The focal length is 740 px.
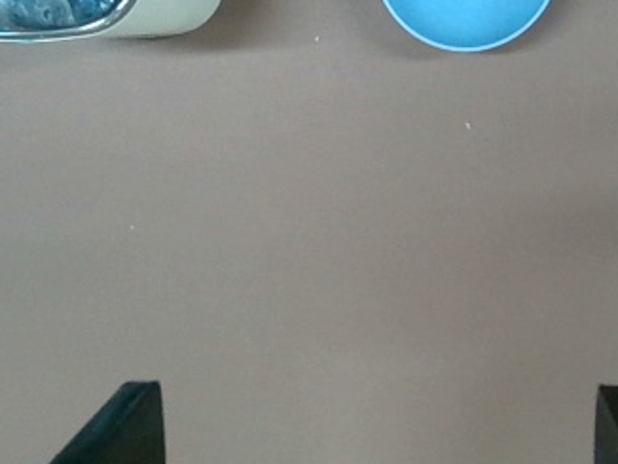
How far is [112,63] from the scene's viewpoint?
24.39 inches

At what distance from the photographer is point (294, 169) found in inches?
24.22

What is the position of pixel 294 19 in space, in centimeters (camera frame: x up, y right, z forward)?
(17.0, -1.1, 58.2)

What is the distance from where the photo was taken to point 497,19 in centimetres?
52.0

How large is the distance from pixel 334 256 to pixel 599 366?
0.245 metres

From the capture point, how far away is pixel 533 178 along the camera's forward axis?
1.902ft

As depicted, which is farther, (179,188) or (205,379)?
(205,379)

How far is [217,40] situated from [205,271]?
0.196m

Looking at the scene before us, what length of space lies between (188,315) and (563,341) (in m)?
0.323

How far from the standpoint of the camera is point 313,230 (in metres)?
0.626

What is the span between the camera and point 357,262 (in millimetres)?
627

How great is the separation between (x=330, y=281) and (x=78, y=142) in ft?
0.787

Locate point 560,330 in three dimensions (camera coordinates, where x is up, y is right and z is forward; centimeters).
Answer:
(-8.4, 21.3, 61.0)

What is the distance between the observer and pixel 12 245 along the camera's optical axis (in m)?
0.681

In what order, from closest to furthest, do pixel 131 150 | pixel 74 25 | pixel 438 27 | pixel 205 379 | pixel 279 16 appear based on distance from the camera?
pixel 74 25 < pixel 438 27 < pixel 279 16 < pixel 131 150 < pixel 205 379

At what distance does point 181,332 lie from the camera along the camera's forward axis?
0.674m

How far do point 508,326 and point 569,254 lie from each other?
8.1cm

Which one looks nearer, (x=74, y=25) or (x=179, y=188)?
(x=74, y=25)

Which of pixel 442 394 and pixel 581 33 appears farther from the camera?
pixel 442 394

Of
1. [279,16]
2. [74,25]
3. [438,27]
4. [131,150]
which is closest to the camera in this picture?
[74,25]

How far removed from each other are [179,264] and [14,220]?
146 mm

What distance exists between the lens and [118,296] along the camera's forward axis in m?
0.675

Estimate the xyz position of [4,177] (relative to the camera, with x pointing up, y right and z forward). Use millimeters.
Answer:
(49, -254, 665)
